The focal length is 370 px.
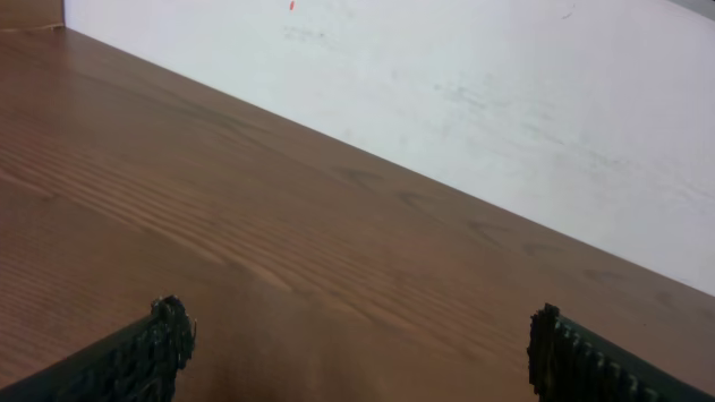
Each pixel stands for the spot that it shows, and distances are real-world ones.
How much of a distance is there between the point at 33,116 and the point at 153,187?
156 millimetres

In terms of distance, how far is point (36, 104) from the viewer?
0.39 meters

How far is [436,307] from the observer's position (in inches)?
14.35

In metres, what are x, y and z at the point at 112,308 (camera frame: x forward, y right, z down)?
(0.246, -0.164, 0.072)

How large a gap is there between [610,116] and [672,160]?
0.13 m

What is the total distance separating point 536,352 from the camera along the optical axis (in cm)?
9.4

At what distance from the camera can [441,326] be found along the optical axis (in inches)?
13.58

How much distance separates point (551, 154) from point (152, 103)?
583 millimetres

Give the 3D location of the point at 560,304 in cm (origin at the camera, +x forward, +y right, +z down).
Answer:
(44.9, 25.0, 12.7)

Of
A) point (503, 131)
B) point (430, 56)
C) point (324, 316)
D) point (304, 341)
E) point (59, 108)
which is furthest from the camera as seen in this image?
point (503, 131)

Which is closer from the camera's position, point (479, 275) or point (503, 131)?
point (479, 275)

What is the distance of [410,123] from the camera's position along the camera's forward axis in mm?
578

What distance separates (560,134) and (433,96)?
202 millimetres

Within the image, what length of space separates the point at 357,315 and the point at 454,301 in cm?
11.9

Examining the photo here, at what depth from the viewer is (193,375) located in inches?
9.06

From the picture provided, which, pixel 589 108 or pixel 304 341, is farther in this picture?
pixel 589 108

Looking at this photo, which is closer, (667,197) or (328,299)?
(328,299)

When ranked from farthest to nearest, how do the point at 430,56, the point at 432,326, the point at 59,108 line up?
the point at 430,56
the point at 59,108
the point at 432,326

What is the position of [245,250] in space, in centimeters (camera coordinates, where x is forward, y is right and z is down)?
(33.2, -10.1, 4.5)

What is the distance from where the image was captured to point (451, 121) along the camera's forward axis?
56.8 centimetres

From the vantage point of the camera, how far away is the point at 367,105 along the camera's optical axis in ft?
1.88

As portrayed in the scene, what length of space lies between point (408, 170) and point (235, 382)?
17.23 inches

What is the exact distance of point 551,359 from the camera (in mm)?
87
